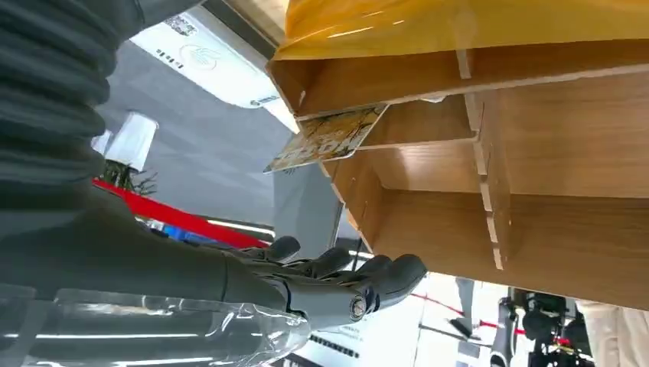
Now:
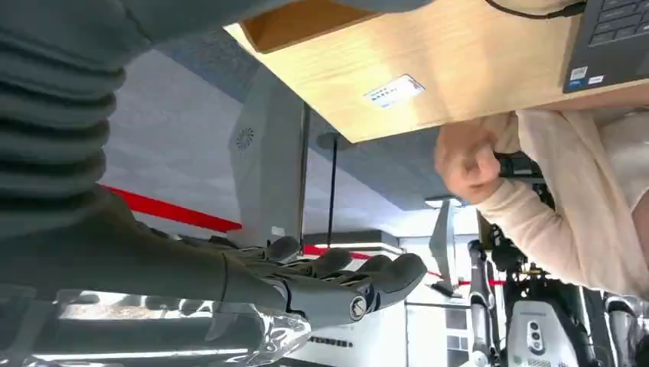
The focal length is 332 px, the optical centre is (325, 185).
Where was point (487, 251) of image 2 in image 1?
[518, 309]
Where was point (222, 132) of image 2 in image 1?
[270, 135]
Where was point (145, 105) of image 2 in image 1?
[203, 100]
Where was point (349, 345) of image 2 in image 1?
[355, 355]
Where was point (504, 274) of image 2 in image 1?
[533, 342]
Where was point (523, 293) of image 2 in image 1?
[550, 365]
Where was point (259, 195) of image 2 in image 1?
[295, 224]
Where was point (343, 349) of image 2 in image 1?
[348, 358]
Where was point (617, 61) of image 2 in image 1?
out of view
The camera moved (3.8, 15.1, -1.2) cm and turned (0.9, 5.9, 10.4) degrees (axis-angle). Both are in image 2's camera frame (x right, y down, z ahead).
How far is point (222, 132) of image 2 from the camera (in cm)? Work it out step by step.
Same point in image 1: (270, 135)
Lens distortion: small
With the camera's turn undone = (270, 135) rotated by (-0.9, -5.9, -10.4) degrees = (227, 153)
Shift in y = 153 − 132 = 21 px
Pixels from centre = 153 − 185 = -32 px
Depth = (focal length × move down − pixels from centre × move ahead) / shift = (332 × 15.1 − (-32) × (-1.2)) / 21 = (5013.2 − 38.4) / 21 = 4974.8 / 21 = 236.9 cm
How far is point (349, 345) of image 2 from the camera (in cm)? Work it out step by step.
Same point in image 1: (355, 355)
Lens distortion: small
With the camera's turn undone = (355, 355) rotated by (-0.9, -5.9, -10.4) degrees = (352, 355)
Shift in y = 355 − 345 = 10 px
Pixels from centre = 355 − 185 = 170 px
Depth = (focal length × move down − pixels from centre × move ahead) / shift = (332 × 15.1 − 170 × (-1.2)) / 10 = (5013.2 − (-204)) / 10 = 5217.2 / 10 = 521.7 cm
